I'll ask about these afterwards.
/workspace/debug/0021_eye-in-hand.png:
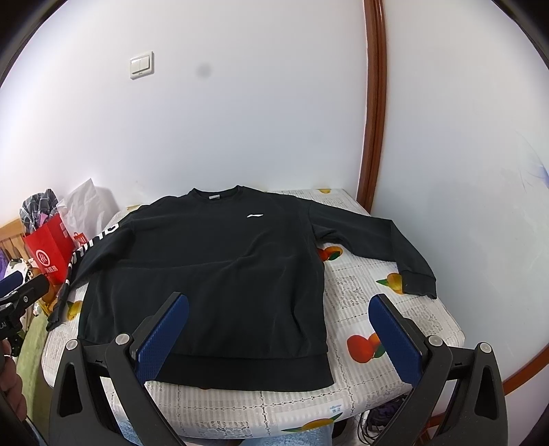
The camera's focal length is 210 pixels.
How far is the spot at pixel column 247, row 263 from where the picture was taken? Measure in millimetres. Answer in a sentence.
Its depth is about 433 mm.
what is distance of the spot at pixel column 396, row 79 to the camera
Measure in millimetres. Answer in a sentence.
The camera is 488 mm from the spot at pixel column 396, row 79.
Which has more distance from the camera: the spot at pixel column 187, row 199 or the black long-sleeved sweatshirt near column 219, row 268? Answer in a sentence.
I think the spot at pixel column 187, row 199.
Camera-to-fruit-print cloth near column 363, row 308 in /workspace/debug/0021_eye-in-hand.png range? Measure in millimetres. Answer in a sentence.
That's 351 mm.
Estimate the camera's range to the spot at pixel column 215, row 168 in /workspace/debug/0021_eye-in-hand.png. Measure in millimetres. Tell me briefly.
Roughly 694 mm from the viewpoint.
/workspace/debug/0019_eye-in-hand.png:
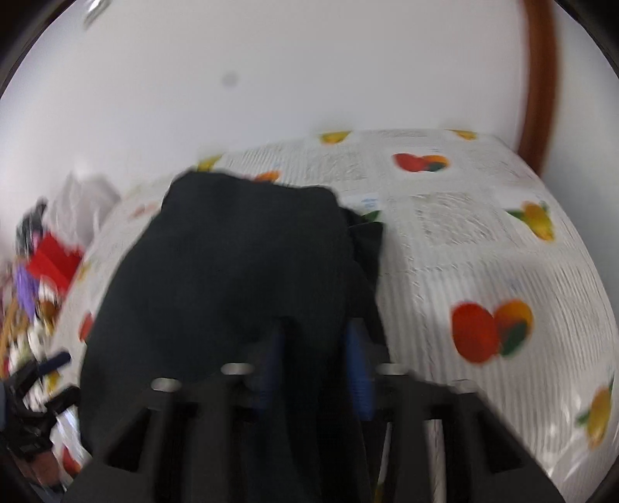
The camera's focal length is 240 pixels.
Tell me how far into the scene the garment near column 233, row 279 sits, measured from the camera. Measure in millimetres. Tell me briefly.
About 133 mm.
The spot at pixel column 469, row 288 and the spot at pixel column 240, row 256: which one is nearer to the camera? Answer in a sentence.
That's the spot at pixel column 240, row 256.
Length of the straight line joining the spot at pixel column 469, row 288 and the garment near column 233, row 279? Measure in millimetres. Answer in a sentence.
I'd say 186 mm.
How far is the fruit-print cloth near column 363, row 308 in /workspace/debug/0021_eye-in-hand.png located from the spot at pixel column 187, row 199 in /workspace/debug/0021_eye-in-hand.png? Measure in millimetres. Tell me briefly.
Roughly 617 mm.
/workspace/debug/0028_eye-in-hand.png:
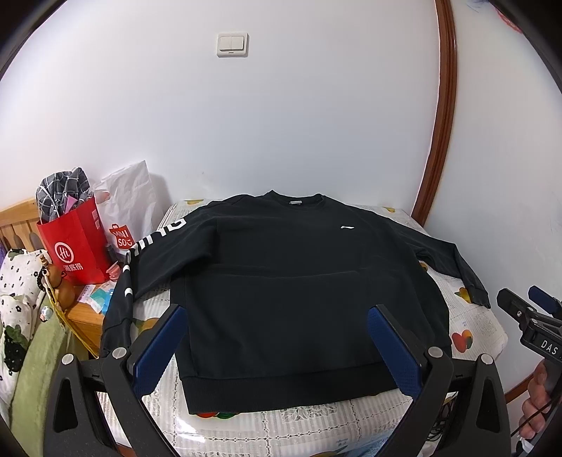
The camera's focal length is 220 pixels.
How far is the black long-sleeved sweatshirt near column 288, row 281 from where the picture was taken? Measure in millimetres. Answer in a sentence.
The camera is 415 mm from the black long-sleeved sweatshirt near column 288, row 281.
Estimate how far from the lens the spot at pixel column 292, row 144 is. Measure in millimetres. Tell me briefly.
642 mm from the camera.
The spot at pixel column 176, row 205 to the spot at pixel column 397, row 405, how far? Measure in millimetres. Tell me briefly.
Just about 770 mm.
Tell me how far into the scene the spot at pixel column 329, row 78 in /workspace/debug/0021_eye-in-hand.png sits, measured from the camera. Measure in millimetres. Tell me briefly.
About 573 mm from the camera.
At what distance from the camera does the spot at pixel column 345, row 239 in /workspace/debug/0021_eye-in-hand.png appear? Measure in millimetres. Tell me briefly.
Maybe 489 mm.
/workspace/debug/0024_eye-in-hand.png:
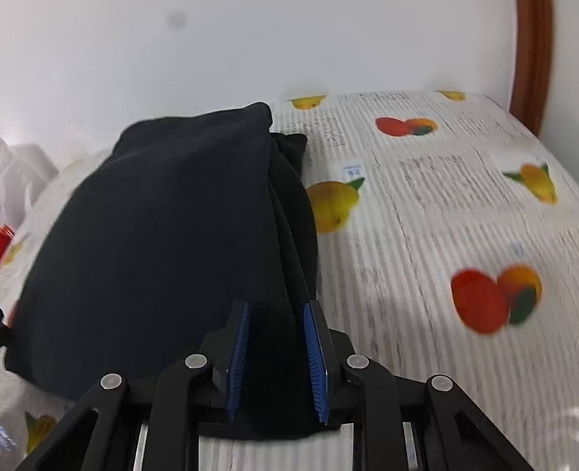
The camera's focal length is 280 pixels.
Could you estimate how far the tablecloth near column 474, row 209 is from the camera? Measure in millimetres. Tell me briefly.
Somewhere near 210 mm.
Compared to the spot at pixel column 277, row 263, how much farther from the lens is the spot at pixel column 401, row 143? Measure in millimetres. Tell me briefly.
Around 161 mm deeper.
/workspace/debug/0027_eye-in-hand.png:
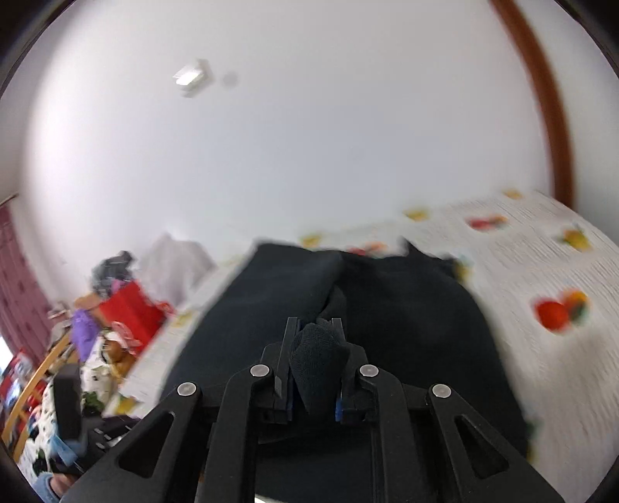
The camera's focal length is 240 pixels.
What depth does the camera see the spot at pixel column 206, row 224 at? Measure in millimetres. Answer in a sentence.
I'd estimate 631 mm.
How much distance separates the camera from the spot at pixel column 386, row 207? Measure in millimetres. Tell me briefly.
Maybe 512 mm.
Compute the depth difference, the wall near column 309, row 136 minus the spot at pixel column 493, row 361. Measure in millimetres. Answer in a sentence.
The wall near column 309, row 136 is farther by 323 mm.
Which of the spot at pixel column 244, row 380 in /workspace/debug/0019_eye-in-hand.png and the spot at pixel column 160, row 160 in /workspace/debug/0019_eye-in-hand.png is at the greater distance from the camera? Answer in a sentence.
I'd go with the spot at pixel column 160, row 160 in /workspace/debug/0019_eye-in-hand.png.
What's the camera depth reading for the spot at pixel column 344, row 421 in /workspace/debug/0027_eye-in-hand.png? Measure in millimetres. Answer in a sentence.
It's 65 mm away.
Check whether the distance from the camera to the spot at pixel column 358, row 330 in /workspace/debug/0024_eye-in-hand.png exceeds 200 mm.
No.
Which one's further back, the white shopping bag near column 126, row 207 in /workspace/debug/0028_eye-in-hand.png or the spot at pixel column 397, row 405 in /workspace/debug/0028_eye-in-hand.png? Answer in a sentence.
The white shopping bag near column 126, row 207 in /workspace/debug/0028_eye-in-hand.png sits farther back.
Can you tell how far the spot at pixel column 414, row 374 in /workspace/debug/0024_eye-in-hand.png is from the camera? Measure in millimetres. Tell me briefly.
Maybe 138 mm.
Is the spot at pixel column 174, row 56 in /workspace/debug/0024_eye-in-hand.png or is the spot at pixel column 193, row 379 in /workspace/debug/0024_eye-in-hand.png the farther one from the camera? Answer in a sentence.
The spot at pixel column 174, row 56 in /workspace/debug/0024_eye-in-hand.png is further.
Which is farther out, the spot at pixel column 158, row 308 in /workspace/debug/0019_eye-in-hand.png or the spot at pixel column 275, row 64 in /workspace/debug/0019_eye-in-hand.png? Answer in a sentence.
The spot at pixel column 275, row 64 in /workspace/debug/0019_eye-in-hand.png is further away.
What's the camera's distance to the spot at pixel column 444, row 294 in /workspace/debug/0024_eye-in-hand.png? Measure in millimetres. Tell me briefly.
Roughly 168 mm.
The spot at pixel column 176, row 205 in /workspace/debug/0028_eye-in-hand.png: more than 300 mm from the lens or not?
Yes.
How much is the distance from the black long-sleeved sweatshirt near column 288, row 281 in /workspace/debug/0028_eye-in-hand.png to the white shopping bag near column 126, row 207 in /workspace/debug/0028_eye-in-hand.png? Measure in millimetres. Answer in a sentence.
My estimate is 528 mm.
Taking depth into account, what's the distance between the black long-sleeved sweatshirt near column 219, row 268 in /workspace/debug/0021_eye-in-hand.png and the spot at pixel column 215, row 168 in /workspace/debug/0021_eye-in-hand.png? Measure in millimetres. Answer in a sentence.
I get 418 mm.
